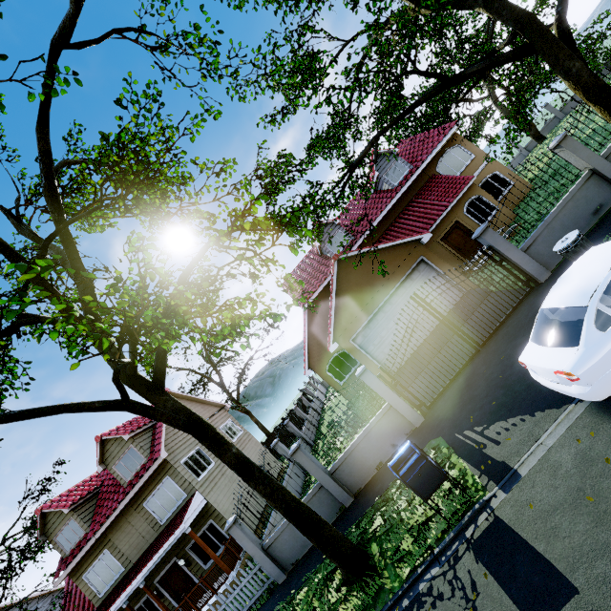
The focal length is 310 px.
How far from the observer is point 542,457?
17.1ft

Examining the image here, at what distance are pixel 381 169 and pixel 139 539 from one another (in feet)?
82.8

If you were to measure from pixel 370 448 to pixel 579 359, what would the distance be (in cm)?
676

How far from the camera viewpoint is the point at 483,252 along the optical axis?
9.76 meters

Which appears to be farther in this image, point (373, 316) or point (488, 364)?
point (373, 316)

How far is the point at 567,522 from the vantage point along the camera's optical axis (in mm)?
4133

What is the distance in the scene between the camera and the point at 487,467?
6051mm

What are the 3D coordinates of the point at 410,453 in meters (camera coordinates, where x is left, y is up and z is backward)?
(-2.08, -2.96, -6.09)

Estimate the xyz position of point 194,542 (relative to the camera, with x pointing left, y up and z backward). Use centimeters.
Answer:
(544, -1161, -1495)

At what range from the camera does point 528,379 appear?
6.81 m

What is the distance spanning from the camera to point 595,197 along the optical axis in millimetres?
9422

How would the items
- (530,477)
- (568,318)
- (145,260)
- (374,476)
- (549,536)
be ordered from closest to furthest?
(145,260)
(549,536)
(530,477)
(568,318)
(374,476)

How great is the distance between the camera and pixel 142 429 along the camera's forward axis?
1627cm

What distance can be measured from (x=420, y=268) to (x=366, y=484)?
925cm

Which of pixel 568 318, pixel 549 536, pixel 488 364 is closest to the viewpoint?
pixel 549 536

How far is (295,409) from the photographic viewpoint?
2338cm

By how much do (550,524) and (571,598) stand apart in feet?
2.98

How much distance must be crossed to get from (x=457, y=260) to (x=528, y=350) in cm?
1310

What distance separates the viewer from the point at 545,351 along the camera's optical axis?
5.28 metres

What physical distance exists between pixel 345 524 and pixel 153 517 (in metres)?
11.5

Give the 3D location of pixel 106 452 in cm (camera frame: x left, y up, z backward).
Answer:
(1020, -751, -1566)

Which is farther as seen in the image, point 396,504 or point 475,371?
point 475,371

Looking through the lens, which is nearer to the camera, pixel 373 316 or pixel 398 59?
pixel 398 59
